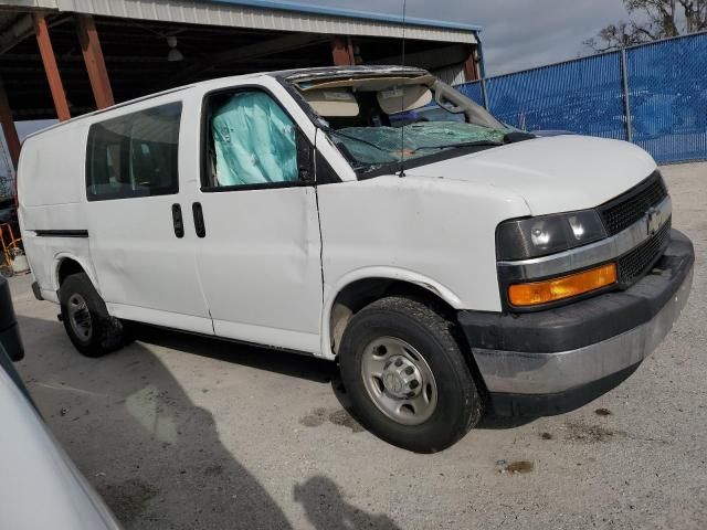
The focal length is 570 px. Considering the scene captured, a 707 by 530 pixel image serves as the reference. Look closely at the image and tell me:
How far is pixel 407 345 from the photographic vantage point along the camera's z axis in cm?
279

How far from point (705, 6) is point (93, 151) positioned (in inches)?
1232

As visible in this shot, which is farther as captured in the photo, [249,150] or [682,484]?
[249,150]

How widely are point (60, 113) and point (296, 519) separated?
8.57 meters

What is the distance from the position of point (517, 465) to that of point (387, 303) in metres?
1.01

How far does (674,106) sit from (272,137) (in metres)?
10.5

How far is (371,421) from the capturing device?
3.07 meters

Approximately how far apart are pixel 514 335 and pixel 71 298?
433 centimetres

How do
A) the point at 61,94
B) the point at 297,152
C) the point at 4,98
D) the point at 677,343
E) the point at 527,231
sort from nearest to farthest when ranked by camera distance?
the point at 527,231
the point at 297,152
the point at 677,343
the point at 61,94
the point at 4,98

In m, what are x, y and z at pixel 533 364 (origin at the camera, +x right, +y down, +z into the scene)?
(0.76, 0.42, 2.40)

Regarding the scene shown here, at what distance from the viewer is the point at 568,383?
2420mm

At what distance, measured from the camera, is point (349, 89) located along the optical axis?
3.70 meters

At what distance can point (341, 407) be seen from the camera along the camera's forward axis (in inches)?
140

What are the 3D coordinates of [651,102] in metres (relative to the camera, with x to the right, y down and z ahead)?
(5.92, -3.24, 11.32)

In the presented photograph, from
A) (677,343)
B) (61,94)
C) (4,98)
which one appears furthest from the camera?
(4,98)

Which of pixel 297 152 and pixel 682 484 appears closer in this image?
pixel 682 484

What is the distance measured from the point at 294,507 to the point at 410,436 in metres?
0.67

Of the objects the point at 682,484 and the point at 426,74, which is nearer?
the point at 682,484

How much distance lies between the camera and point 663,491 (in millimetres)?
2432

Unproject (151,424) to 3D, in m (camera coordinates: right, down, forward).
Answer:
(-1.33, 1.05, 3.75)

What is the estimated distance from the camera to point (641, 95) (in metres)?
11.4

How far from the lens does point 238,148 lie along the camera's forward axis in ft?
11.5

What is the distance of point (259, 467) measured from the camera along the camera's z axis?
3.05m
